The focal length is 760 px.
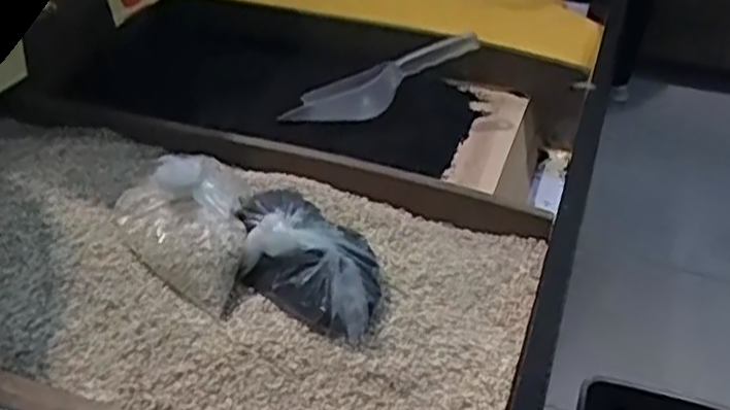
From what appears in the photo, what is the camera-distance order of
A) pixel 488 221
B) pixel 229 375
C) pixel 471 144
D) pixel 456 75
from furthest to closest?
pixel 456 75 → pixel 471 144 → pixel 488 221 → pixel 229 375

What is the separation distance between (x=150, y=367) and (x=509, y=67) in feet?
2.259

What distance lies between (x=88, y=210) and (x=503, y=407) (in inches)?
17.85

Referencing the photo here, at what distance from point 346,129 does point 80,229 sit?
0.429m

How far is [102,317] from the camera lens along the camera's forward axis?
699 millimetres

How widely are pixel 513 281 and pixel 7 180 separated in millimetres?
550

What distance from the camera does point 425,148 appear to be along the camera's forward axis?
1.060 meters

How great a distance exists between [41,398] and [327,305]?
0.247 m

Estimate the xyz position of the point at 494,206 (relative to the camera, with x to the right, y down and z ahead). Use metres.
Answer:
(0.148, 0.002, 0.870)

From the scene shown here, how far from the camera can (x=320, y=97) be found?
1103 mm

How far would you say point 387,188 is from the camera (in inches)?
35.53

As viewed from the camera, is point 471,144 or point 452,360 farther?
point 471,144

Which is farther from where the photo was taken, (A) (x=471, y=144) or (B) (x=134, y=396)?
(A) (x=471, y=144)

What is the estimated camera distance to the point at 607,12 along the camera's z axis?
58.04 inches

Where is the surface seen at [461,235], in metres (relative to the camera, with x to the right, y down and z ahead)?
(0.114, 0.036, 0.896)

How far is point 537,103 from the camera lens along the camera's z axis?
1.170m

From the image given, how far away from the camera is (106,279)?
2.335 feet

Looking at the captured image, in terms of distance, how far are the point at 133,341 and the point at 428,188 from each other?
0.375 m

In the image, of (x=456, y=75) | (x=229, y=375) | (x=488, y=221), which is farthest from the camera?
(x=456, y=75)

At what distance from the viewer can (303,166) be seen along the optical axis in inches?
36.45

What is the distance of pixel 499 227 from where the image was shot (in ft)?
2.910

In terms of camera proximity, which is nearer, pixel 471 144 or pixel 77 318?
pixel 77 318

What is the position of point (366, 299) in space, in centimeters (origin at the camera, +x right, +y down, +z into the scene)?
(0.1, 8.5, 68.4)
